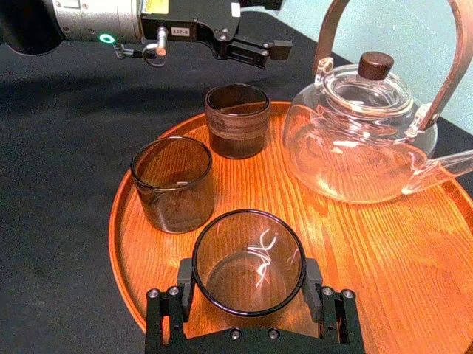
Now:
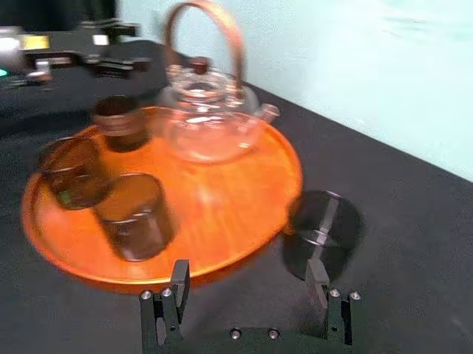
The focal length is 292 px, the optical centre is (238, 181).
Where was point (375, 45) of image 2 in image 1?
out of view
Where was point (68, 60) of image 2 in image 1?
[191, 33]
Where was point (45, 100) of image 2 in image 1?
[150, 70]
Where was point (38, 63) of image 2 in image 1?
[159, 33]
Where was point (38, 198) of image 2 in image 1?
[127, 200]
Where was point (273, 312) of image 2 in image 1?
out of view
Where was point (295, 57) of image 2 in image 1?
out of view
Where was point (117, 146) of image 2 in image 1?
[225, 149]
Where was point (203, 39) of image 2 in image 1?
hidden
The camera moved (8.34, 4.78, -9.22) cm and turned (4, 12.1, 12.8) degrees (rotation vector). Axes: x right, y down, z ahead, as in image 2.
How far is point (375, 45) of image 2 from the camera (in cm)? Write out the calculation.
In image 1: out of view, so can't triangulate
Depth ≈ 39.2 cm
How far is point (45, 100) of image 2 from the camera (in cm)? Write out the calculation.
In image 1: (150, 70)
Lens distortion: small
Corrected for the turn = (150, 70) rotated by (-4, -12.1, -12.8) degrees = (57, 114)
Disparity in y = 114 - 100 = 14 px
Pixels from centre = 114 - 181 = -67 px
Depth = (focal length × move down - pixels from centre × move ahead) / disparity = (292 × 4.78 - (-67) × (-9.22)) / 14 = (1395.76 - 617.74) / 14 = 778.02 / 14 = 55.6 cm
